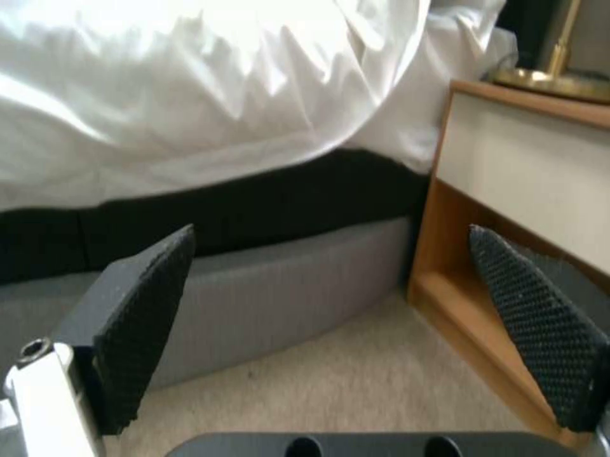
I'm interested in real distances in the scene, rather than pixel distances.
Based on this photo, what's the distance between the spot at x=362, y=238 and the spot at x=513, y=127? approx. 338 mm
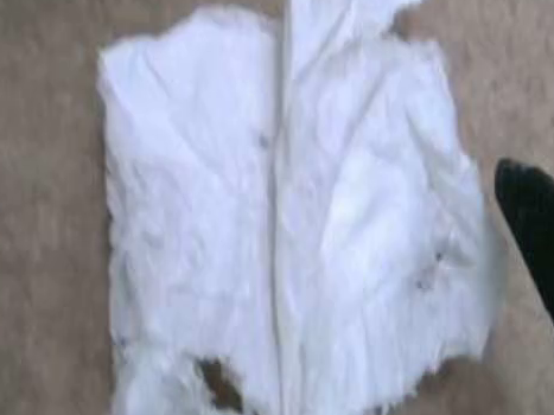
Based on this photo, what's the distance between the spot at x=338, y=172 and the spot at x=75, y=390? approx. 68 mm
